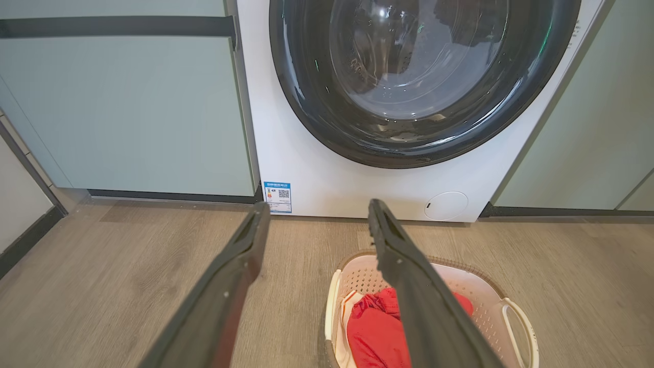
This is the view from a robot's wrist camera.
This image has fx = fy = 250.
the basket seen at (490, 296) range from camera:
43.0 cm
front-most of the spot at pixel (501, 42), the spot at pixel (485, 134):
The spot at pixel (501, 42)
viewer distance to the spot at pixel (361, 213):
70.2 cm
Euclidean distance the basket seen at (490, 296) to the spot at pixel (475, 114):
33.4 cm
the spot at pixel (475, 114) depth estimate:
47.6 cm
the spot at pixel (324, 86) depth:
47.0 cm
